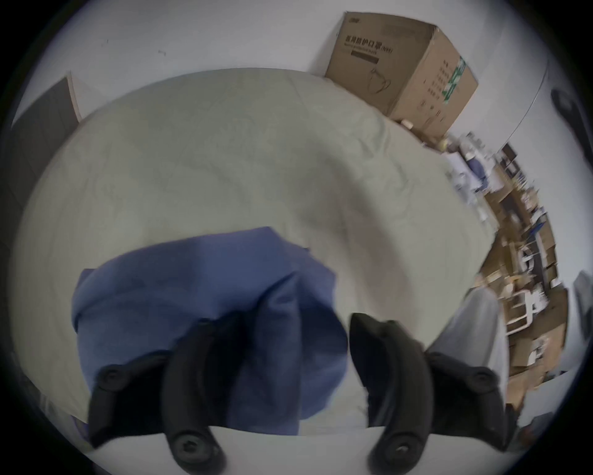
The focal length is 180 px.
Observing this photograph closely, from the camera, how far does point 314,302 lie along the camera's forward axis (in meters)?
0.132

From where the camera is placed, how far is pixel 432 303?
0.184m

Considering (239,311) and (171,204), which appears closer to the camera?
(239,311)

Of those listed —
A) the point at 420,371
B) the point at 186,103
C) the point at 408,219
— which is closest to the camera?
the point at 420,371

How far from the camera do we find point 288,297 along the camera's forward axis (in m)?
0.124

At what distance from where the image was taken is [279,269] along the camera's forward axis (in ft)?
0.447

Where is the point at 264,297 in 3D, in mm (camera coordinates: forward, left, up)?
(124, 24, -44)

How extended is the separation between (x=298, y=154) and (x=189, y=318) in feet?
0.818

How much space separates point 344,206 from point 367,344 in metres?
0.172

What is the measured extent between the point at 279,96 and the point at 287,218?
0.403 meters

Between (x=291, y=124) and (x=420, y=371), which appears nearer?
(x=420, y=371)

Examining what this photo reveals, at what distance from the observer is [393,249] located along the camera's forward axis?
207 millimetres

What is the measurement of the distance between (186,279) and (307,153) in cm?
23.8

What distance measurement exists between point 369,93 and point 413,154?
0.434 m

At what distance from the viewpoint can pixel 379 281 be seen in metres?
0.181

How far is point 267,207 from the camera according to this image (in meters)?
0.191

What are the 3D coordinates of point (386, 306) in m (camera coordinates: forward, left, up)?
(0.170, -0.099, -0.076)

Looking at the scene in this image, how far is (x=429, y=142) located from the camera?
560 millimetres

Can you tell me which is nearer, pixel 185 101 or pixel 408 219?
pixel 408 219

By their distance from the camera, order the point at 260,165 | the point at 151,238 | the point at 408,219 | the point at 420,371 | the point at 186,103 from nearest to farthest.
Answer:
the point at 420,371 < the point at 151,238 < the point at 260,165 < the point at 408,219 < the point at 186,103

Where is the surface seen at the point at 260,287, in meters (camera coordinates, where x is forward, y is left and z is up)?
(0.128, 0.027, -0.037)

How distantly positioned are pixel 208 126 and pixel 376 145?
13.77 inches

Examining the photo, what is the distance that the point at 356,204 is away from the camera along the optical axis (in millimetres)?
226
